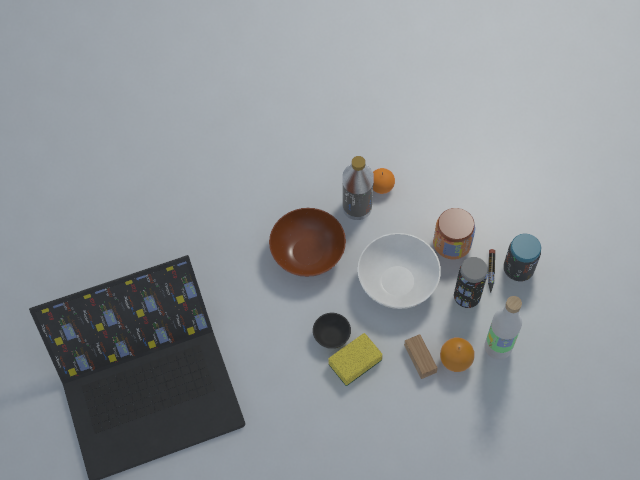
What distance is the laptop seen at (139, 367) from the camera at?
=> About 7.3 ft
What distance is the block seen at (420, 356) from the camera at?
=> About 7.2 ft
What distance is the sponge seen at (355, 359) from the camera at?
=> About 7.2 ft
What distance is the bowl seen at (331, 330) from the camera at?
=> About 7.4 ft
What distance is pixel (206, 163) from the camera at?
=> About 8.1 ft
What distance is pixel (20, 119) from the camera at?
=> About 8.3 ft
